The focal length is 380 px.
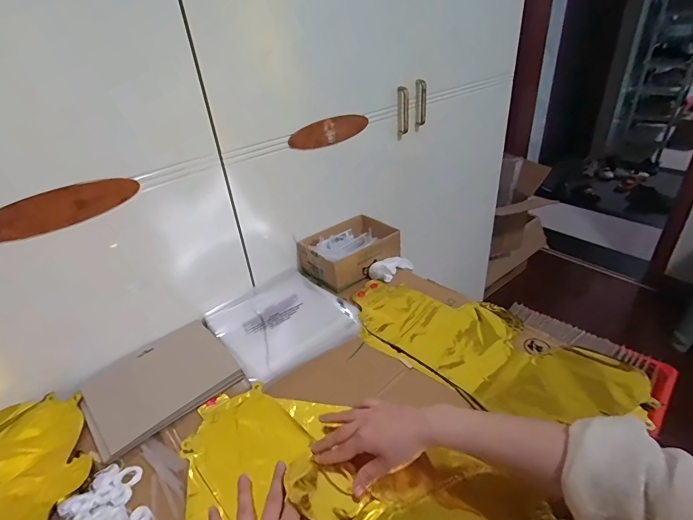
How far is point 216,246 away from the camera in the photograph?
702 mm

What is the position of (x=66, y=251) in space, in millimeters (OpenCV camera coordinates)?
(-409, -12, 553)

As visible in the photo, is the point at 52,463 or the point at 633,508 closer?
the point at 633,508

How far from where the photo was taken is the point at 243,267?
0.734 m

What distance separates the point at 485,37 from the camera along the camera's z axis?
102.1cm

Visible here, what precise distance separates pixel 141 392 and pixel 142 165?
36.4 centimetres

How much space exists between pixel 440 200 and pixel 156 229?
1050mm

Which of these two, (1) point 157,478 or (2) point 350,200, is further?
(2) point 350,200

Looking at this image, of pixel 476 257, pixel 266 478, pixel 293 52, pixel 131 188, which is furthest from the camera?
pixel 476 257

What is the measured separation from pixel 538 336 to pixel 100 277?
27.62 inches

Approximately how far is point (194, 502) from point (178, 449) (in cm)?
7.5

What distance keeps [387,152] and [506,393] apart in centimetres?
102.1

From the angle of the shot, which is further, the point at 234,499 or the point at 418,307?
the point at 418,307

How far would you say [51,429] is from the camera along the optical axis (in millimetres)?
522

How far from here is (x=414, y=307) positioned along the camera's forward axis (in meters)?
0.674

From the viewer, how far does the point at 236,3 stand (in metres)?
0.818

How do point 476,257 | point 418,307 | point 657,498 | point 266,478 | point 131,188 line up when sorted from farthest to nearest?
point 476,257
point 418,307
point 131,188
point 266,478
point 657,498

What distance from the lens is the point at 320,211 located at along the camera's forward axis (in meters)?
1.481

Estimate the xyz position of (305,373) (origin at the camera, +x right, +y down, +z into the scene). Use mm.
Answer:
(-65, 184, 618)

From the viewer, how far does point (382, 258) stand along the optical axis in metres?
0.781

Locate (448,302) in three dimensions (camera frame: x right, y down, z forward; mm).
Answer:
(187, 77, 692)

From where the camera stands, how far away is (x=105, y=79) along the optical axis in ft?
1.965

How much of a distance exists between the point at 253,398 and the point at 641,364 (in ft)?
2.932
